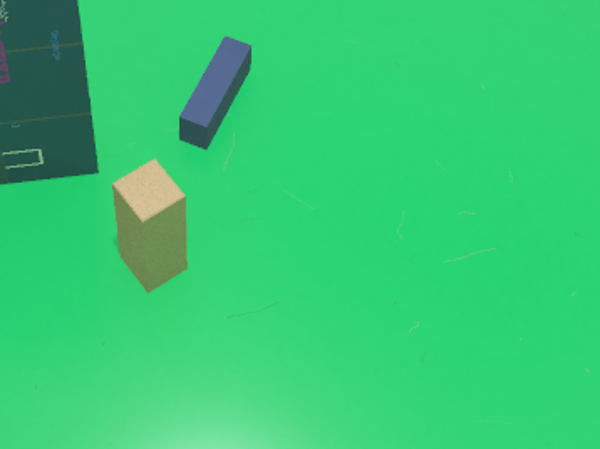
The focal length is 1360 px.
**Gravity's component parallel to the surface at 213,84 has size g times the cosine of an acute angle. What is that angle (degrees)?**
90°

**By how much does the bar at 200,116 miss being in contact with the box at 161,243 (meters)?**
0.064m

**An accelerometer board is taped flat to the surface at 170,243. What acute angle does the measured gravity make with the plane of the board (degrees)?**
0°

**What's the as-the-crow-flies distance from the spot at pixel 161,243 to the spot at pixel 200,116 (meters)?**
0.102m

